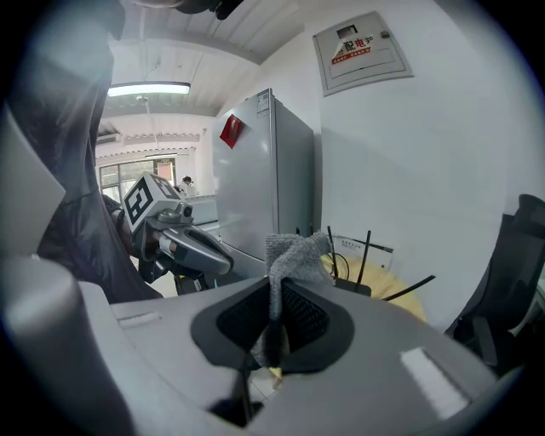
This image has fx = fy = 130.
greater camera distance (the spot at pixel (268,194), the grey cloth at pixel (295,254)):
the spot at pixel (268,194)
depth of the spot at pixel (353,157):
52.5 cm
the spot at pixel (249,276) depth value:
76.7 cm
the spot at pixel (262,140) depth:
51.0 cm
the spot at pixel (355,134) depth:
48.8 cm
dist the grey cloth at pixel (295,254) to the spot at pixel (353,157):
63.2 cm
